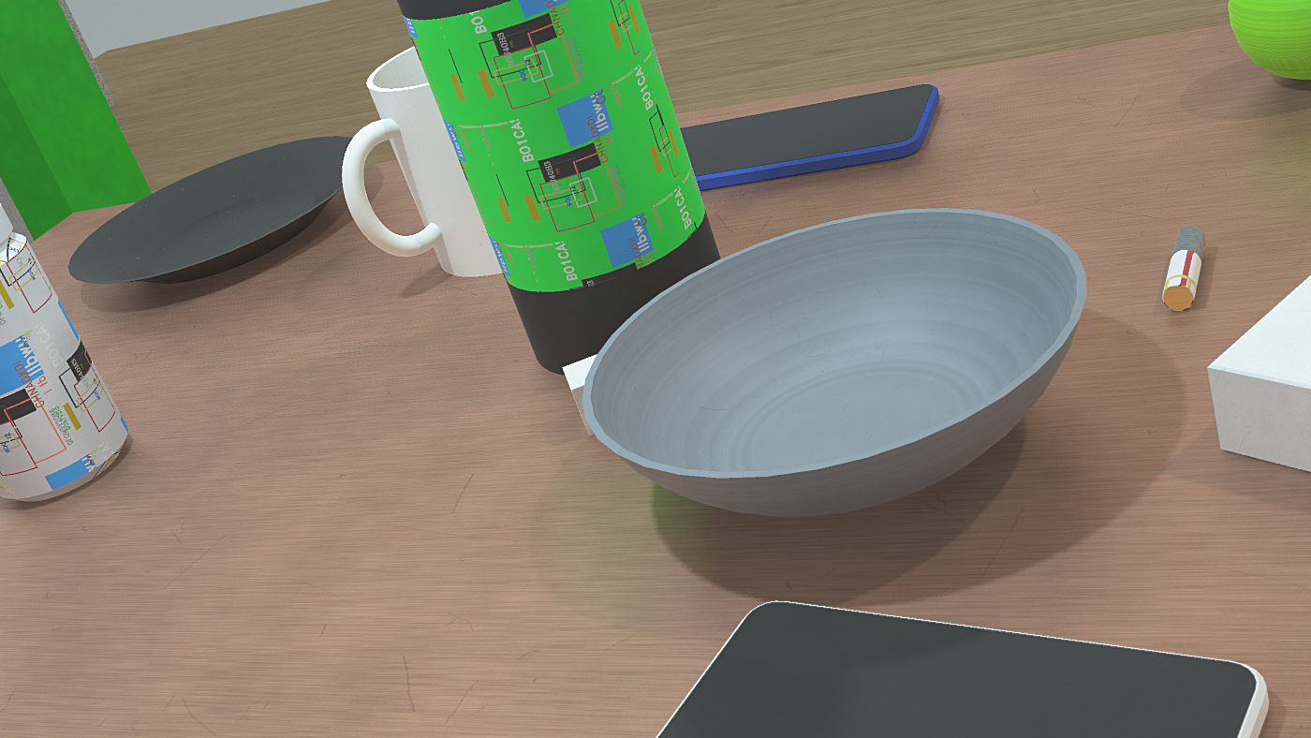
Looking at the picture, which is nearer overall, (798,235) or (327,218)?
(798,235)

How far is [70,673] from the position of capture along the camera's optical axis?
562 millimetres

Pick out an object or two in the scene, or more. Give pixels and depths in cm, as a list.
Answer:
- battery [1184, 269]: 55.0 cm
- bowl [839, 361]: 57.7 cm

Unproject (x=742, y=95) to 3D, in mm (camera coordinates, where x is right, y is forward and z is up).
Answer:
(198, 3610, 624)

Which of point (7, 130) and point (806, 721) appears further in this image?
point (7, 130)

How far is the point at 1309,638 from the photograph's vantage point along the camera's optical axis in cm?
39.4

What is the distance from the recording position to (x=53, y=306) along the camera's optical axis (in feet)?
2.243

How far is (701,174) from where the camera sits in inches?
30.56

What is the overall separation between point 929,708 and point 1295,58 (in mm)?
383

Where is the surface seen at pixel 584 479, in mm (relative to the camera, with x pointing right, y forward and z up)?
(-26, 571, -40)

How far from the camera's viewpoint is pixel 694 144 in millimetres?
817

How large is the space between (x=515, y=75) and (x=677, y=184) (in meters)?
0.082

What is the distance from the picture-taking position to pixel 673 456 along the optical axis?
1.749ft

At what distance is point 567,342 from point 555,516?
10.3 centimetres

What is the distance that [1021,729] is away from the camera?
386 mm

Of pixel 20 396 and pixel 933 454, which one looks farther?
pixel 20 396

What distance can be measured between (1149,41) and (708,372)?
338mm

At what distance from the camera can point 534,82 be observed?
1.902ft
